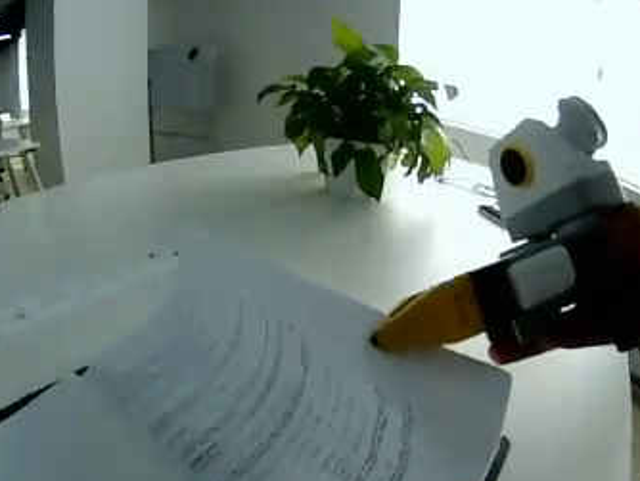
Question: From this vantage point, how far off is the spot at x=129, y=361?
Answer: about 292 mm

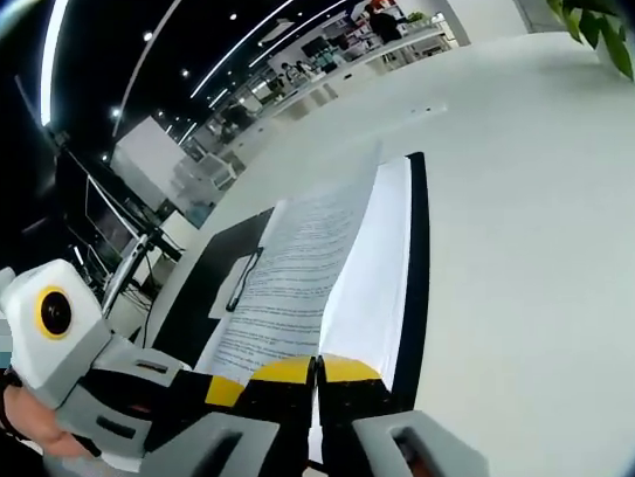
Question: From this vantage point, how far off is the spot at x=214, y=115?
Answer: about 4576 mm

